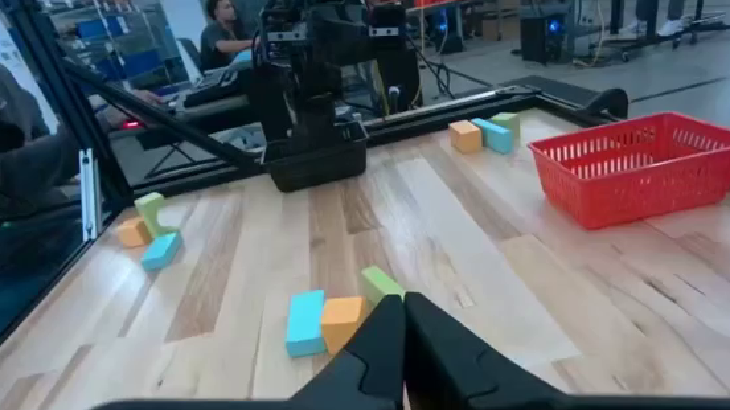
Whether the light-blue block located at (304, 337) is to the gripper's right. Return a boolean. False
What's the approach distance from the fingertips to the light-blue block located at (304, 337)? 17.3 cm forward.
